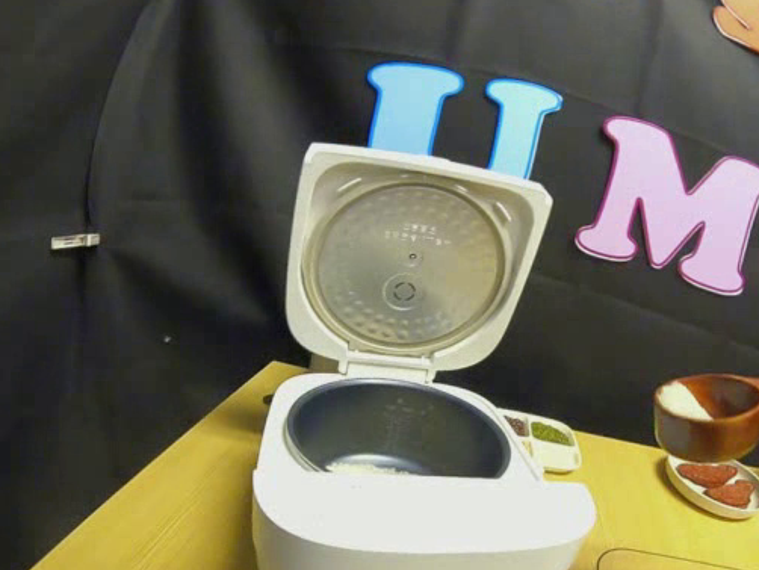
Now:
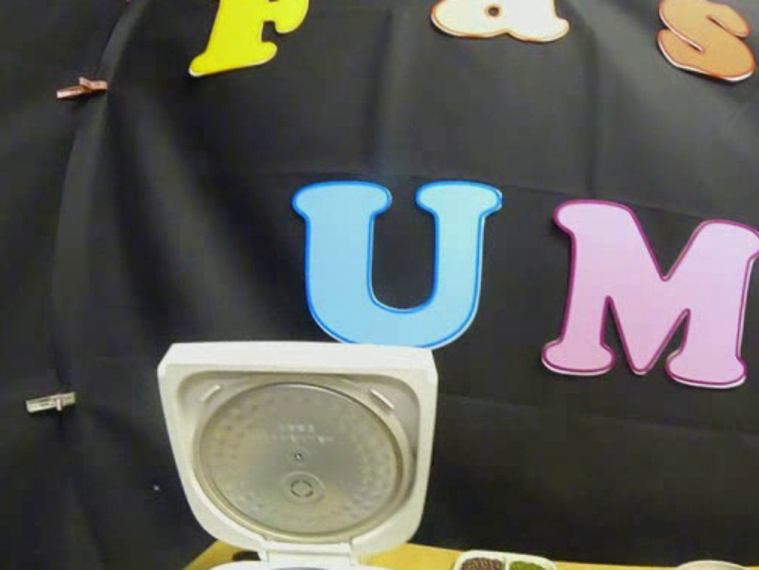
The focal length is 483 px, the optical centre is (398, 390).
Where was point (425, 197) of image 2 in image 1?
[494, 89]
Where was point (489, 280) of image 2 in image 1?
[539, 165]
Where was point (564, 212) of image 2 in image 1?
[613, 124]
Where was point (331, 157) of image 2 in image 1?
[412, 45]
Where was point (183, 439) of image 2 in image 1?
[304, 232]
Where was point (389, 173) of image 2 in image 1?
[464, 65]
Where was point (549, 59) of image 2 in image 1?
[619, 6]
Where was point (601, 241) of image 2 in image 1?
[640, 152]
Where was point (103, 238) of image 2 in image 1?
[159, 90]
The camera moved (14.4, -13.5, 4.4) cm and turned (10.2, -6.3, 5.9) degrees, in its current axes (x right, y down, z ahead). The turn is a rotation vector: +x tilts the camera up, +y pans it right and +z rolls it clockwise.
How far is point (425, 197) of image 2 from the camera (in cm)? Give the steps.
Same point in image 1: (494, 89)
Lens distortion: too large to triangulate
Depth ≈ 70.0 cm
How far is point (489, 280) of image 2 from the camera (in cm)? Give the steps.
Same point in image 1: (539, 165)
Lens distortion: too large to triangulate
Depth ≈ 71.8 cm
